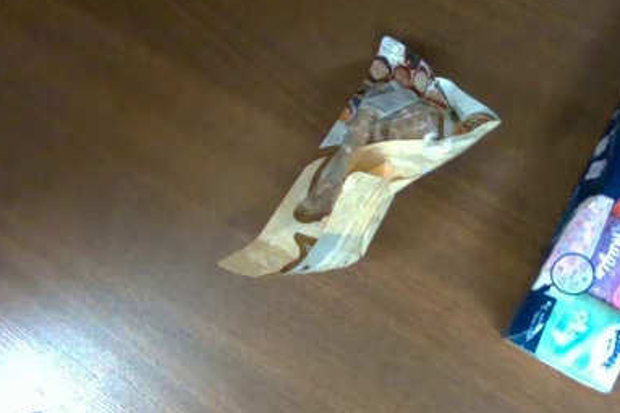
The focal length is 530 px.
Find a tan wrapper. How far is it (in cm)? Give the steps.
Pixel: (408, 157)
Endpoints: (300, 273), (443, 78)
Size in pixels = √((443 - 300)² + (273 - 78)²) = 242 px
Actual size ≈ 16.8 cm
Distance = focal length × actual size / size in pixels = 530 × 16.8 / 242 = 36.8 cm
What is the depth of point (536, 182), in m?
0.405
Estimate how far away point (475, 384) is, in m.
0.395
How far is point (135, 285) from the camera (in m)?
0.431
